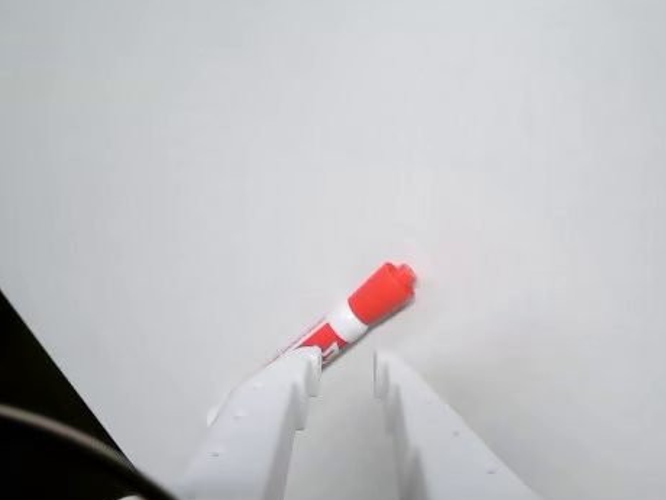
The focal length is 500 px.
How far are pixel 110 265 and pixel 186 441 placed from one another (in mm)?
86

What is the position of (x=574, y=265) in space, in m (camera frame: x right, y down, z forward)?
(0.084, 0.006, 0.173)

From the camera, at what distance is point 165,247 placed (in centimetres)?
21.5

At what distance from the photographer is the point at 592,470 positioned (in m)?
0.178

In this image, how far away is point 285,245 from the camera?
20.0 centimetres

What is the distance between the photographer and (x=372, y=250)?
19.1 cm

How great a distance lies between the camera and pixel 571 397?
0.585 ft

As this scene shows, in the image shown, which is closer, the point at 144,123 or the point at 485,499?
the point at 485,499

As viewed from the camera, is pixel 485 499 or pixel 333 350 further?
pixel 333 350

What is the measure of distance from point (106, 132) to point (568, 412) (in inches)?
8.34

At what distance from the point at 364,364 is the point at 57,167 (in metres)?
0.156

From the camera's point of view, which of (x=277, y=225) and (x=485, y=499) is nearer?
(x=485, y=499)

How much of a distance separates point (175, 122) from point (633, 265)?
176mm

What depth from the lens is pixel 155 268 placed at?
21.7 centimetres

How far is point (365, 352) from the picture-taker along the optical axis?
0.196m

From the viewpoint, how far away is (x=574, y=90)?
0.549 feet

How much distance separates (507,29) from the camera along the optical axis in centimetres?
17.1

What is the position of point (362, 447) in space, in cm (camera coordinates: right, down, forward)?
(1.2, 8.2, 20.2)

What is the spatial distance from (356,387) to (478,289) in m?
0.063

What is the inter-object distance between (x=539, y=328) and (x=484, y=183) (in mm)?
56

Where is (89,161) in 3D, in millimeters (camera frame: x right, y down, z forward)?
(-102, -37, 218)
